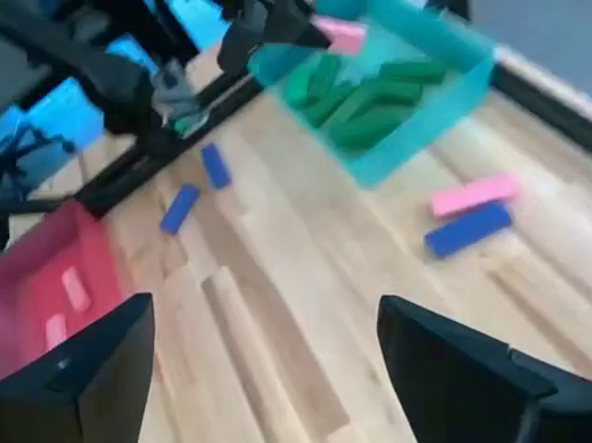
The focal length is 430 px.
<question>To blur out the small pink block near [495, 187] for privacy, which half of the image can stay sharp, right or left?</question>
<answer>Left.</answer>
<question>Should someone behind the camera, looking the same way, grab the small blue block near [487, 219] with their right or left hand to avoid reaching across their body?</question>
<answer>Right.</answer>
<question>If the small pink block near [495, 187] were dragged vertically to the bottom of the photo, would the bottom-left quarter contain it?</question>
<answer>No.</answer>
